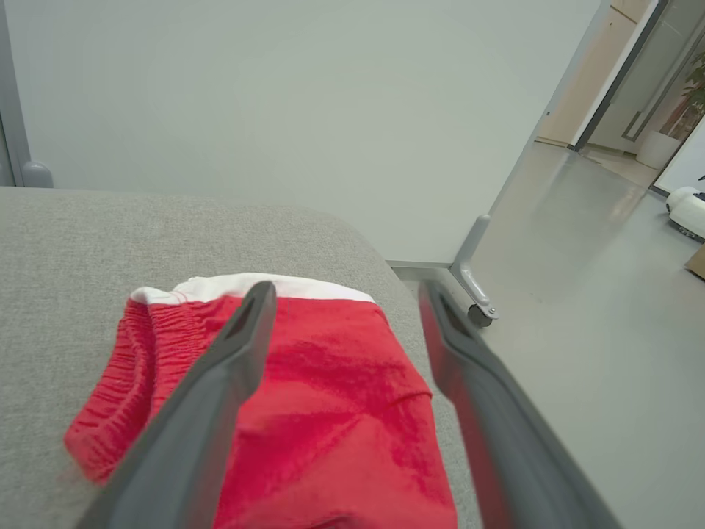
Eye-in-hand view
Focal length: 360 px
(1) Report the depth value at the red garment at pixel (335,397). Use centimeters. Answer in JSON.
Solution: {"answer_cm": 20.2}
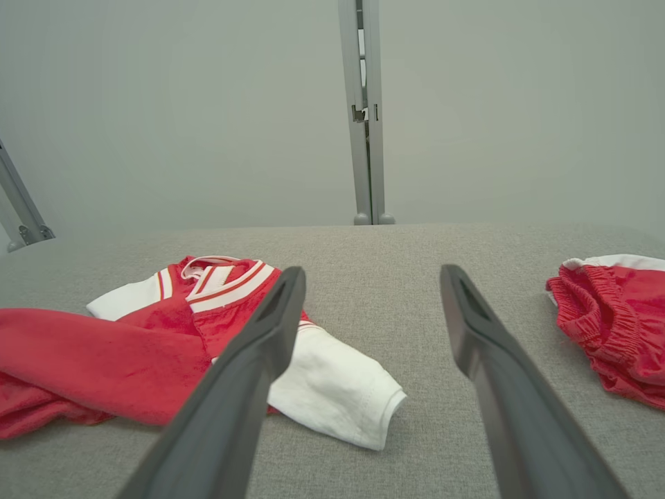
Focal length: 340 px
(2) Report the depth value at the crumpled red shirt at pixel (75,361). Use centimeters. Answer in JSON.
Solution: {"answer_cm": 27.5}
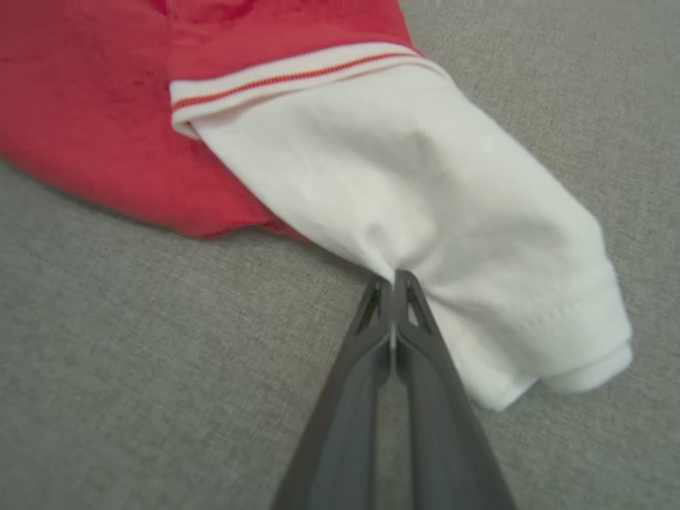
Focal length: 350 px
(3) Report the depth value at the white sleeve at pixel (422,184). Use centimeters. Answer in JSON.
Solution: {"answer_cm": 9.4}
